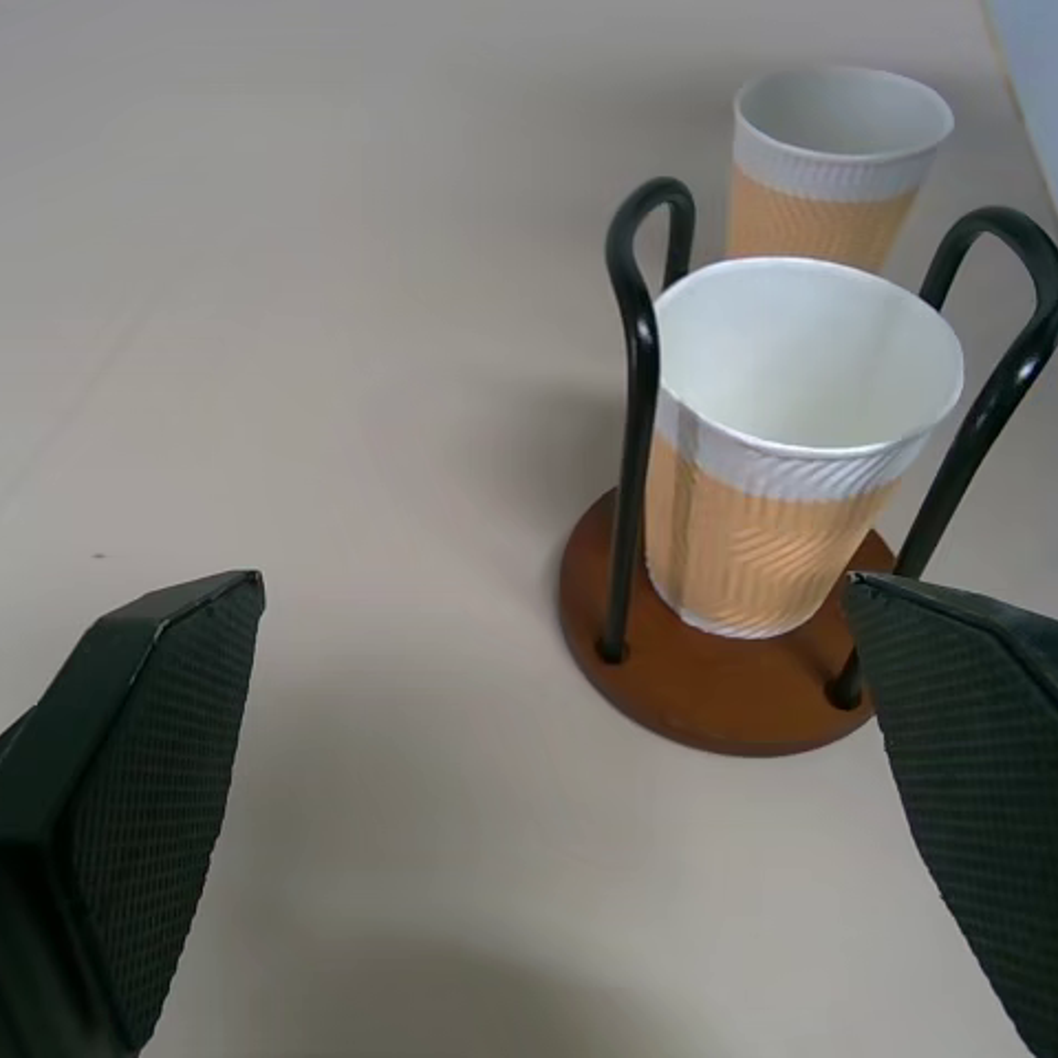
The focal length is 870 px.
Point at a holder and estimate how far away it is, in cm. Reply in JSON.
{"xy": [781, 695], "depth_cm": 24.1}
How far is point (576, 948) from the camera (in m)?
0.213
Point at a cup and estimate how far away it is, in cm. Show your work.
Pixel: (869, 159)
Opposite edges: (734, 157), (925, 175)
Span in the image = √((925 - 734)² + (175 - 157)²) = 192 px
Physical span ≈ 6.3 cm
Distance from the camera = focal length · physical span / span in the image = 870 · 6.3 / 192 = 28.5 cm
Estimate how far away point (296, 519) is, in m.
0.305
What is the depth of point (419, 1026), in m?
0.201
